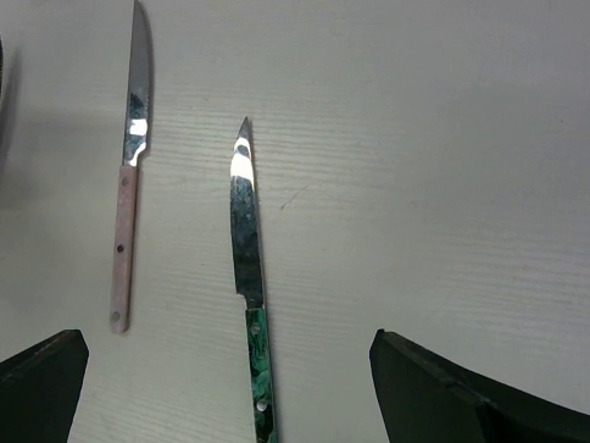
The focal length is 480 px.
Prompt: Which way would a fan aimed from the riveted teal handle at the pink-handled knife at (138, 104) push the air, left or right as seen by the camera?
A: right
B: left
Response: B

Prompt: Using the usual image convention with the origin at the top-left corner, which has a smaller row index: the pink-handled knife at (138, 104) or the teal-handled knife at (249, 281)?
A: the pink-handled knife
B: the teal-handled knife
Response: A

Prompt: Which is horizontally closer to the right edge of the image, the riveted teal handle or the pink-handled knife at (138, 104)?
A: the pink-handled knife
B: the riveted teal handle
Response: B

